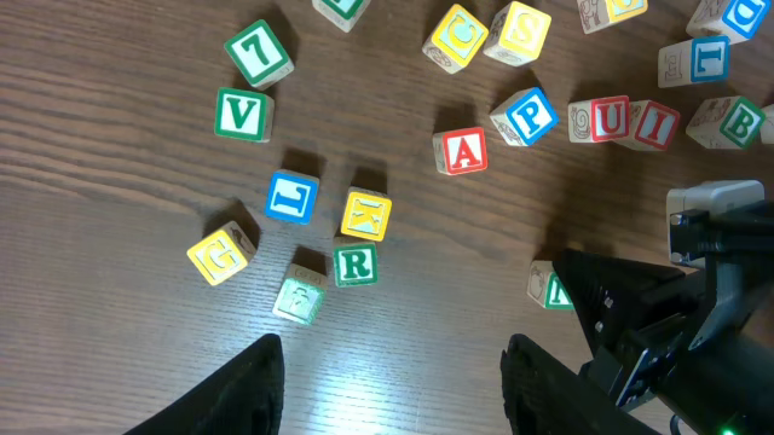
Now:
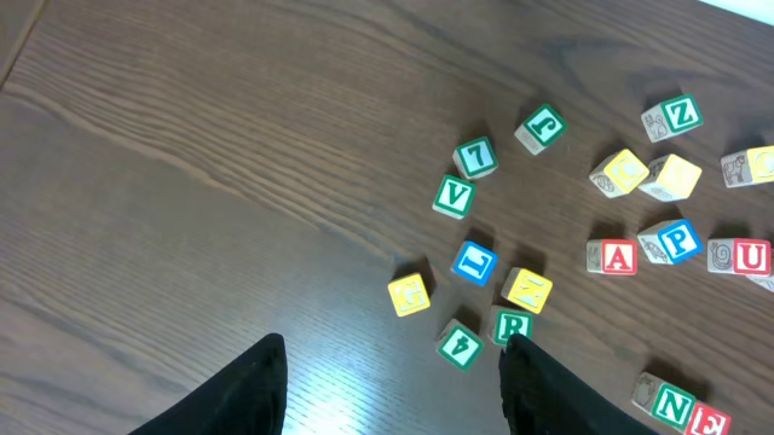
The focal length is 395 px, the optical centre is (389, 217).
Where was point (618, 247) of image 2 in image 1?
[463, 139]
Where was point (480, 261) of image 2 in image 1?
[297, 195]
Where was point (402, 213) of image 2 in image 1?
[189, 149]
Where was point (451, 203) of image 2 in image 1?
[238, 127]
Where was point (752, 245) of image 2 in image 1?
[611, 105]
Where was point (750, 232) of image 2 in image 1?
[612, 87]
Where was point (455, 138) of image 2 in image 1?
[232, 27]
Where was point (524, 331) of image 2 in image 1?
[369, 264]
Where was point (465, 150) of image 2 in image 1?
[237, 46]
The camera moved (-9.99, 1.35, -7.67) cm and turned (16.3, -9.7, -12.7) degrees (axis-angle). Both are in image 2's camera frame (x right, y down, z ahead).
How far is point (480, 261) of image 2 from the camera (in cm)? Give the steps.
Same point in image 1: (297, 195)
Lens distortion: small
Without the rotation = (297, 195) rotated by (-16.3, 9.7, 12.7) degrees = (359, 295)
Disparity in x = 359 - 480 = -121 px
Pixels from centre = 359 - 389 = -30 px
Depth = (focal length × move right - pixels from centre × move ahead) / disparity = (395 × (-9.99) - (-30) × (-7.67)) / (-121) = (-3946.05 - 230.1) / (-121) = -4176.15 / (-121) = 34.5 cm
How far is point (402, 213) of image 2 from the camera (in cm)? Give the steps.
Same point in image 1: (189, 149)
Lens distortion: small
Without the rotation = (189, 149) rotated by (-16.3, 9.7, 12.7) degrees = (276, 230)
Disparity in x = 276 - 402 = -126 px
Pixels from centre = 276 - 389 = -113 px
Depth = (focal length × move right - pixels from centre × move ahead) / disparity = (395 × (-9.99) - (-113) × (-7.67)) / (-126) = (-3946.05 - 866.71) / (-126) = -4812.76 / (-126) = 38.2 cm
